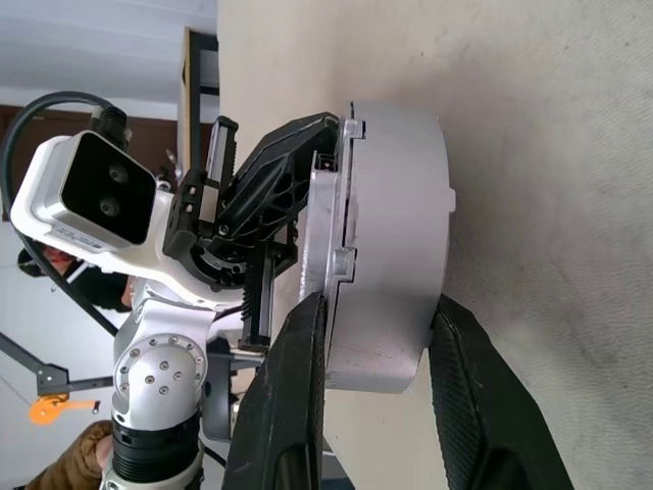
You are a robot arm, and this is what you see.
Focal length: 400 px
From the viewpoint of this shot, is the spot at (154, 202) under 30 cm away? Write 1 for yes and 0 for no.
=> 1
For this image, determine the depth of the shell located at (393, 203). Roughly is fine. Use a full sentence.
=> In this image, the depth of the shell located at (393, 203) is roughly 9 cm.
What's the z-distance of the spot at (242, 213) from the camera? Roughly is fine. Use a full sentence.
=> The range from the camera to the spot at (242, 213) is 16 cm.
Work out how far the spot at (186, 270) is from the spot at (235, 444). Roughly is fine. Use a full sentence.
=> Between the spot at (186, 270) and the spot at (235, 444), the distance is 13 cm.
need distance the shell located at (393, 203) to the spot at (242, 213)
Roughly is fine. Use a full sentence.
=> The shell located at (393, 203) and the spot at (242, 213) sit about 8 cm from each other.
